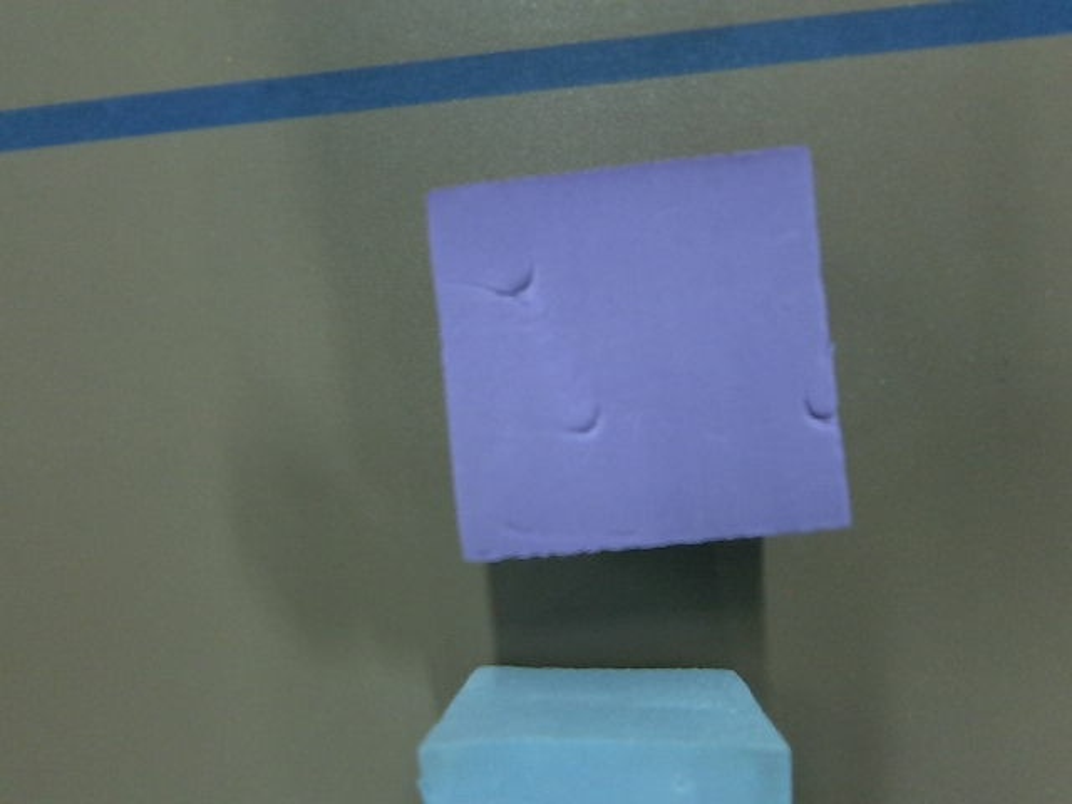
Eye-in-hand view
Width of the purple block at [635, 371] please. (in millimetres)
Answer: Approx. 60 millimetres
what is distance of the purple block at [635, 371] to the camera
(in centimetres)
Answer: Approx. 12.0 centimetres
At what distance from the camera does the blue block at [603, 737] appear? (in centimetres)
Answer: Approx. 13.0 centimetres
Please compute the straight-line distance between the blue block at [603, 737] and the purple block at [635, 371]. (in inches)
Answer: Approx. 2.5 inches
